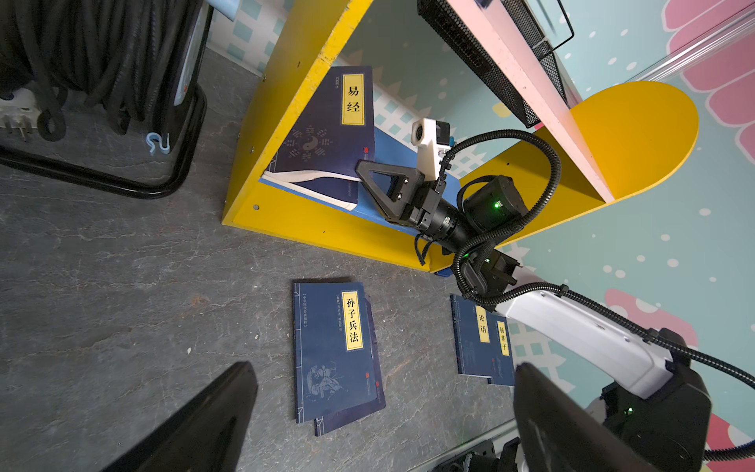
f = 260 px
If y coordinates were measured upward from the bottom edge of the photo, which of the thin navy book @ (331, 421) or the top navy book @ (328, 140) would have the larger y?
the top navy book

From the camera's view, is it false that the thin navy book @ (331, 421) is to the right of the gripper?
yes

